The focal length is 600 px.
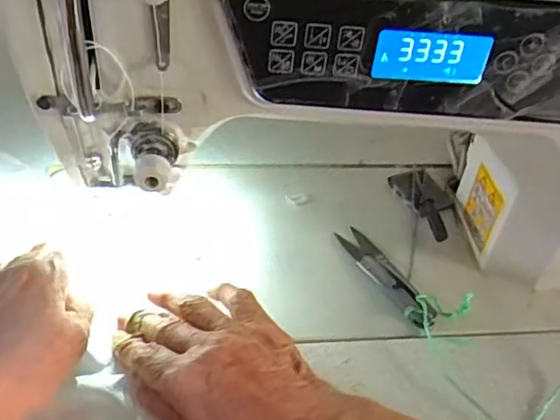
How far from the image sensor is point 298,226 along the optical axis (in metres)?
0.447

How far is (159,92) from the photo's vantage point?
296 millimetres

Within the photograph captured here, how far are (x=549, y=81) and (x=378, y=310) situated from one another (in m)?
0.175

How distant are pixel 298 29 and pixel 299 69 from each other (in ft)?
0.064

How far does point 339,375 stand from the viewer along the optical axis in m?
0.357

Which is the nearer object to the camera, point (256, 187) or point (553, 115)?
point (553, 115)

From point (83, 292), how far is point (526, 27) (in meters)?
0.294

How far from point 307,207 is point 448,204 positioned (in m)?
0.114

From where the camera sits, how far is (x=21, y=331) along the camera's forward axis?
297mm

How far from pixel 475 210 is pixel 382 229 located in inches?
2.70

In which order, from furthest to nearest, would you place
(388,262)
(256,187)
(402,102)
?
1. (256,187)
2. (388,262)
3. (402,102)

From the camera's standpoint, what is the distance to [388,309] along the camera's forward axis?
0.390m

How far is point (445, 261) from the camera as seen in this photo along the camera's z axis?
0.436 meters

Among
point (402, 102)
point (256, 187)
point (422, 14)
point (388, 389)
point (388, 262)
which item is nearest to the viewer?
point (422, 14)

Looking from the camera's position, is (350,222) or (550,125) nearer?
(550,125)

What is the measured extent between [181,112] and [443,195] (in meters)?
0.252

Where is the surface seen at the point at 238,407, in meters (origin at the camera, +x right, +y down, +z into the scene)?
(-0.020, 0.094, 0.286)

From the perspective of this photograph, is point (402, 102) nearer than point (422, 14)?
No

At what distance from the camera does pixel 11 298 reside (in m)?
0.315

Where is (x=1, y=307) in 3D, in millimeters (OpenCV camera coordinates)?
(-144, 50, 311)

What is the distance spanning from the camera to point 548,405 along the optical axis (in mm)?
346

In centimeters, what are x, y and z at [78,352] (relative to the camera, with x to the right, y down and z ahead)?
(-10.9, 7.7, 32.5)

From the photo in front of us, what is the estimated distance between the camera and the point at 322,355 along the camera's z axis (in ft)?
1.199
